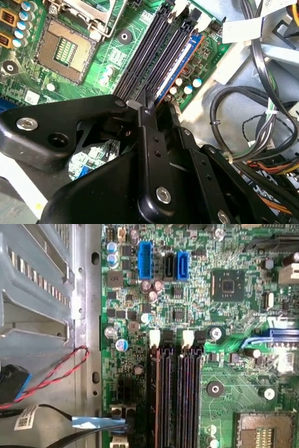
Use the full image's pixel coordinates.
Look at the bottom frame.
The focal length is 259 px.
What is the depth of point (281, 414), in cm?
18.5
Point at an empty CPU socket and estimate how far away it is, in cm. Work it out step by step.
Position in the image: (263, 441)
Edges: (236, 441), (292, 441)
Size in the image = 292 - 236 = 56 px
Actual size ≈ 4.1 cm
Depth = focal length * actual size / size in the image = 259 * 4.1 / 56 = 19.0 cm
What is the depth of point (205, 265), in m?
0.174
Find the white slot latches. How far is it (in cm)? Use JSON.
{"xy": [154, 337], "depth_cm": 15.9}
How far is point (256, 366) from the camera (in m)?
0.182
